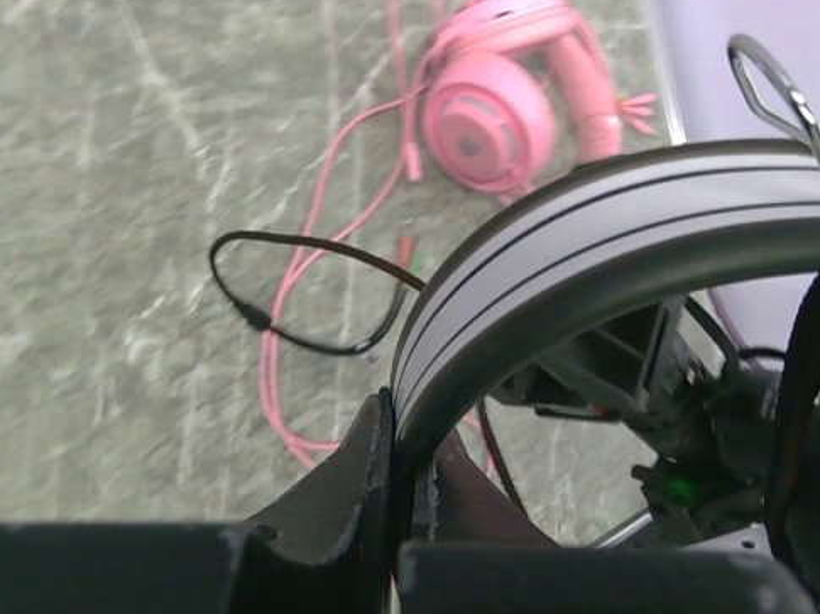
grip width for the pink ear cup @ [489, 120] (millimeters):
101
